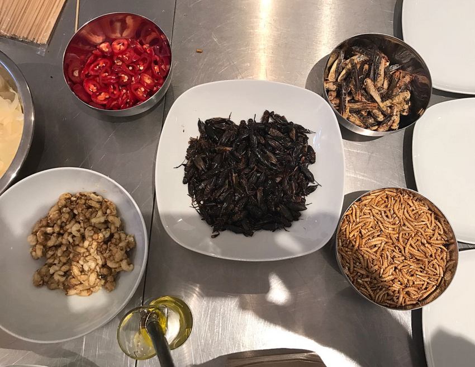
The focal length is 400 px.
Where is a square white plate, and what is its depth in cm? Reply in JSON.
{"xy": [246, 108], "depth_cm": 46.2}
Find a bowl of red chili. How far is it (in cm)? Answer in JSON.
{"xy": [118, 64], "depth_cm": 45.1}
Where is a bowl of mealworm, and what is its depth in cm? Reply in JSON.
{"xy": [397, 249], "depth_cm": 41.6}
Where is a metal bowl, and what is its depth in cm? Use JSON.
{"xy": [450, 248], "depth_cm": 41.1}
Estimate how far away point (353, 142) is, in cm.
48.6
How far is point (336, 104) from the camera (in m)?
0.458
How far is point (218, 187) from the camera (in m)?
0.429
